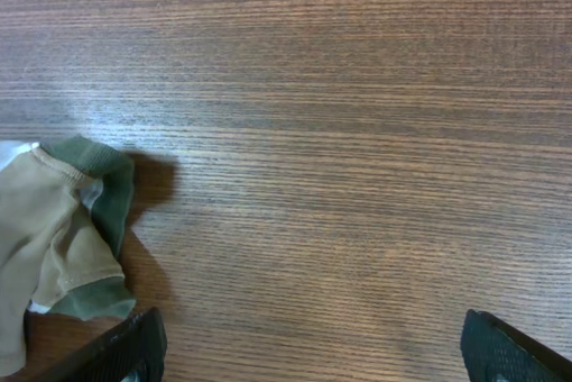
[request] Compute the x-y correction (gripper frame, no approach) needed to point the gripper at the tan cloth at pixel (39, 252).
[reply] Left: 13.3 centimeters, down: 2.4 centimeters
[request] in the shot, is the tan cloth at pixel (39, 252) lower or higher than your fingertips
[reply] Higher
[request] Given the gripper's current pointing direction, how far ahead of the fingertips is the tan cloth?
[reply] 7.0 centimeters
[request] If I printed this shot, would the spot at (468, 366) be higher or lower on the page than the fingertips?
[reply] Lower
